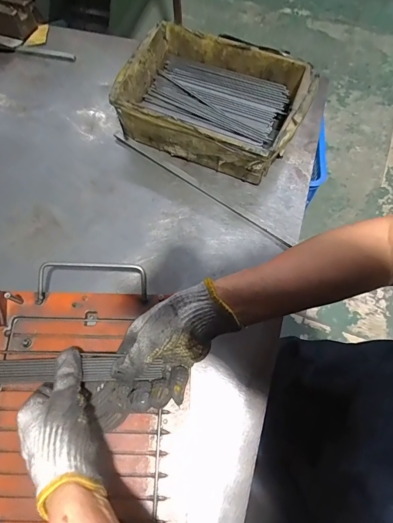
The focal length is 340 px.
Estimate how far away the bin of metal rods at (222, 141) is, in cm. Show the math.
Opposite edges: (122, 66), (298, 128)
Actual span ≈ 27.4 cm
Span in pixels = √((298 − 122)² + (128 − 66)²) = 187 px
Distance from the camera = focal length × actual span ÷ span in pixels = 340 × 27.4 ÷ 187 = 49.8 cm
